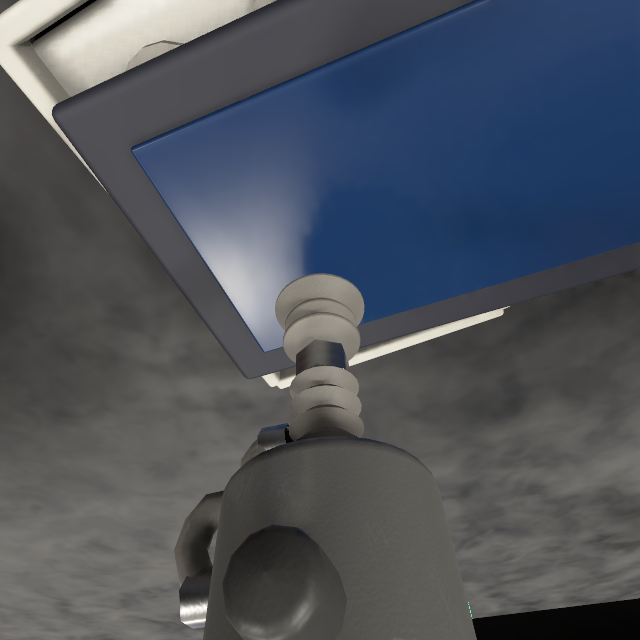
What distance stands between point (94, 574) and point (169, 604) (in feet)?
0.39

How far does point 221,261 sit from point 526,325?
0.18 meters

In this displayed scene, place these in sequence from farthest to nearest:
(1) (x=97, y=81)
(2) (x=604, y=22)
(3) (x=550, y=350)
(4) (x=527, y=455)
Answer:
(4) (x=527, y=455)
(3) (x=550, y=350)
(1) (x=97, y=81)
(2) (x=604, y=22)

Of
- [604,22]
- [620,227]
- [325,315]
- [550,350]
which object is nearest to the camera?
[325,315]

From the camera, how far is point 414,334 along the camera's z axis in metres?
0.23

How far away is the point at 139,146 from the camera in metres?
0.15

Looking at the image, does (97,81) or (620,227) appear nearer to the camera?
(97,81)

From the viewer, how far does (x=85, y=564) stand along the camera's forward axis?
0.46m

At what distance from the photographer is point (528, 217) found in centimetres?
17.8

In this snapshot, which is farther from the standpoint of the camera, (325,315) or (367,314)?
(367,314)

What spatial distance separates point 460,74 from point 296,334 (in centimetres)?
10.2

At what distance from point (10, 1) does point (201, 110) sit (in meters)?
0.07

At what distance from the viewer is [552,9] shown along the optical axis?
13.2 cm

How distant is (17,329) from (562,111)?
0.28 metres

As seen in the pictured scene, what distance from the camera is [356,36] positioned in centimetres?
13.7

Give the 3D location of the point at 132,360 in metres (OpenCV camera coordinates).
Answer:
(-0.112, 0.024, 0.266)

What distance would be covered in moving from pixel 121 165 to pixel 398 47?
0.337ft

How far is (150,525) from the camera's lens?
0.41 metres

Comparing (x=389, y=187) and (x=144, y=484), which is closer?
(x=389, y=187)

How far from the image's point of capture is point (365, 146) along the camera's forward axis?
15.7 centimetres

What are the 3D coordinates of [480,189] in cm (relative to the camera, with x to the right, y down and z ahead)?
(6.1, -5.0, 16.9)

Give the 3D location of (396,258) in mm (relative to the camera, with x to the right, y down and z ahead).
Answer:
(32, -26, 189)

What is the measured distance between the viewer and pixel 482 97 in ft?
0.48
